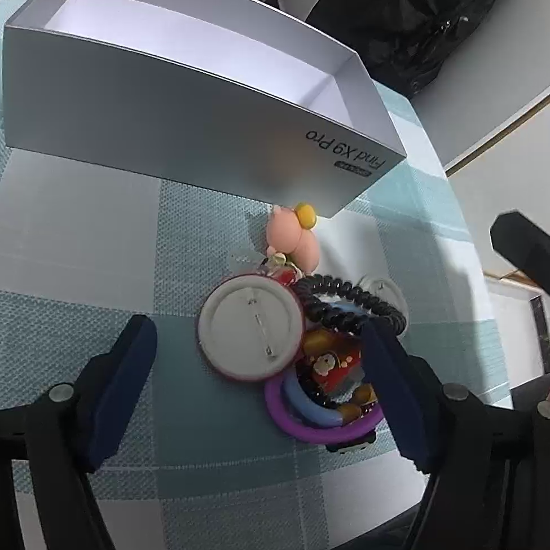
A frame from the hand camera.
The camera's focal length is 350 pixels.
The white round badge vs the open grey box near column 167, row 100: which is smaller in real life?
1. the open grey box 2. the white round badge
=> 2. the white round badge
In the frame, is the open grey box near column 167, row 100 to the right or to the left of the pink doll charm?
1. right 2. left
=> 2. left
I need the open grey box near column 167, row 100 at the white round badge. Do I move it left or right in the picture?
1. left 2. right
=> 2. right
